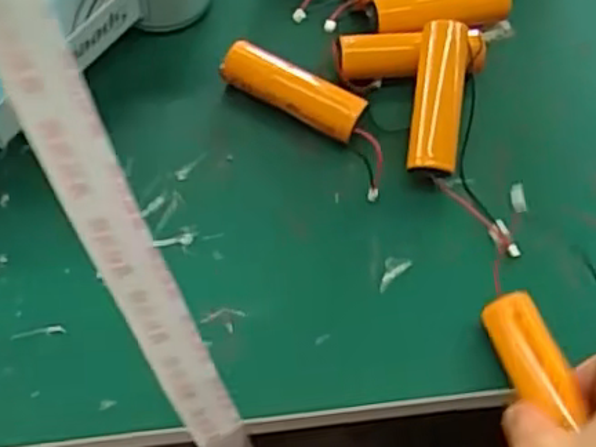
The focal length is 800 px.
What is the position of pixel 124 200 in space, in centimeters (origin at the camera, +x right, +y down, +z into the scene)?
(-5.1, -0.7, 23.4)

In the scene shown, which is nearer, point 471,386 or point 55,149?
point 55,149

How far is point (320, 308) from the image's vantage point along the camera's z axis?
34.8 centimetres

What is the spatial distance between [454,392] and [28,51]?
218mm

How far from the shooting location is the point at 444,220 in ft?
1.220

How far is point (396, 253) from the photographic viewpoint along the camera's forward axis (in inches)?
14.33

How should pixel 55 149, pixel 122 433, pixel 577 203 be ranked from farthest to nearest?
pixel 577 203
pixel 122 433
pixel 55 149

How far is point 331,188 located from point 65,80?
0.183 metres

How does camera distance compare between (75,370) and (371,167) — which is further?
(371,167)

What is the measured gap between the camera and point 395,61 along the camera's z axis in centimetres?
39.4

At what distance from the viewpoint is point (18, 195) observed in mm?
368

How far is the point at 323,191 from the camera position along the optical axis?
1.231ft

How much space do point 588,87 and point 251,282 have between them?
0.225m

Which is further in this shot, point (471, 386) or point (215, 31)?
point (215, 31)

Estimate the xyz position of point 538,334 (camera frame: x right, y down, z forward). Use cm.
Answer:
(9.8, 4.5, 32.6)

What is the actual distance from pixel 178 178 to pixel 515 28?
209 mm

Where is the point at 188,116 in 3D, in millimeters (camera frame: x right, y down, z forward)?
(-53, -52, 390)

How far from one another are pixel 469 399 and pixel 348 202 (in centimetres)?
10.4

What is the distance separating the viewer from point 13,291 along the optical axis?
345mm

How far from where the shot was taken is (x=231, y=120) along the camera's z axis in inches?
15.42

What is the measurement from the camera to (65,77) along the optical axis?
0.211 meters

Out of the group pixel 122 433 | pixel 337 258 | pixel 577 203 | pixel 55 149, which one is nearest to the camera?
pixel 55 149

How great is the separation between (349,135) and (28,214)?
5.99 inches
